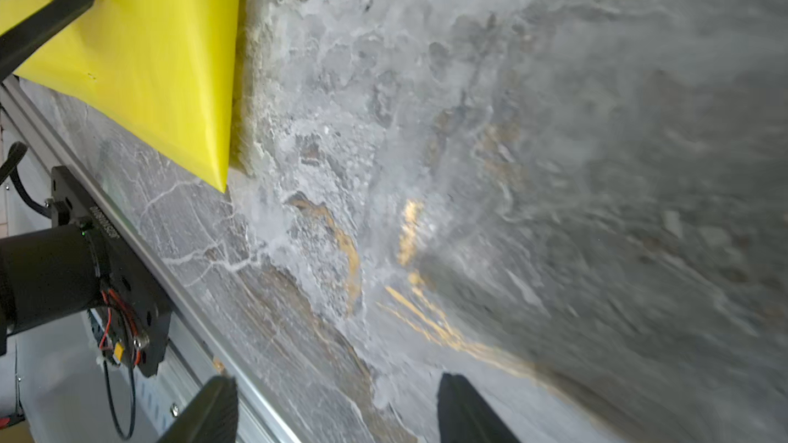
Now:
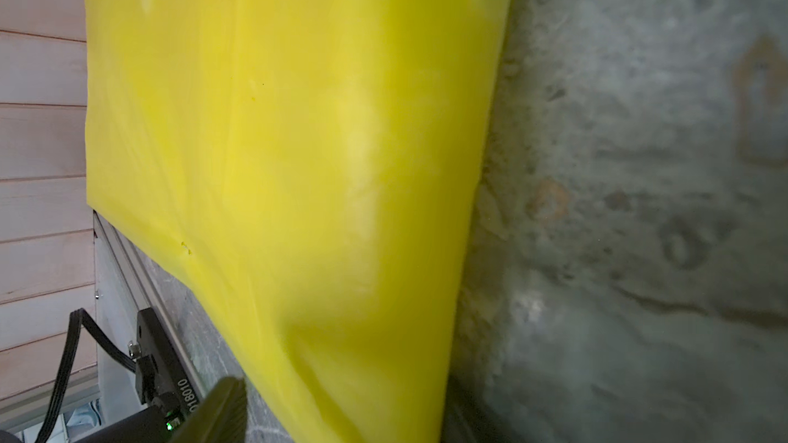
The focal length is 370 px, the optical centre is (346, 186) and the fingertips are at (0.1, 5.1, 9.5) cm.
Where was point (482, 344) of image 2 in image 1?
[255, 55]
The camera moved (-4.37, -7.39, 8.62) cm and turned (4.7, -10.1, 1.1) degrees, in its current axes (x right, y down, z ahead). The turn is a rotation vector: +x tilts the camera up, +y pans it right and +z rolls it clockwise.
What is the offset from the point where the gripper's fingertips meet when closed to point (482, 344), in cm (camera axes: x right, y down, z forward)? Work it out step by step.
Same point in image 1: (255, 55)
Lens distortion: small, but non-square pixels can throw off triangulation
Depth ≈ 8.6 cm
Right of the camera ≈ 3.2 cm
Down from the camera ≈ 3.4 cm
Offset = (right, down, depth) − fingertips = (3.2, 3.4, 8.6) − (0.1, 5.1, 9.5) = (3.1, -1.7, -0.9) cm
Would the fingertips close on that exact spot? no
